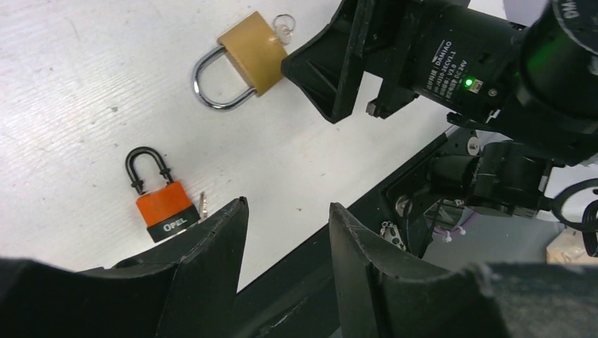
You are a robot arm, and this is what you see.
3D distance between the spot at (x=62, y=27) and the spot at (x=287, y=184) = 24.3 centimetres
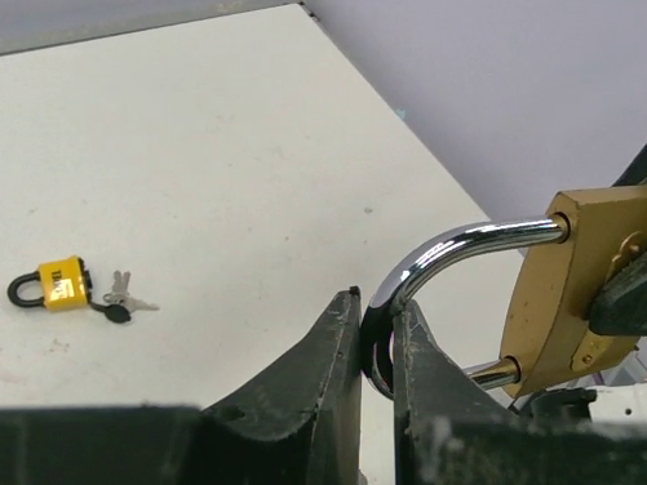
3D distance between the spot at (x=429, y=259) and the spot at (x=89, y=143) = 63.1 centimetres
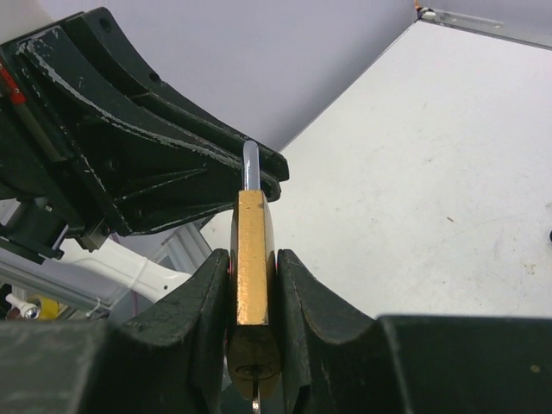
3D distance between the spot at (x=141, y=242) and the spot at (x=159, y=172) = 73.4 centimetres
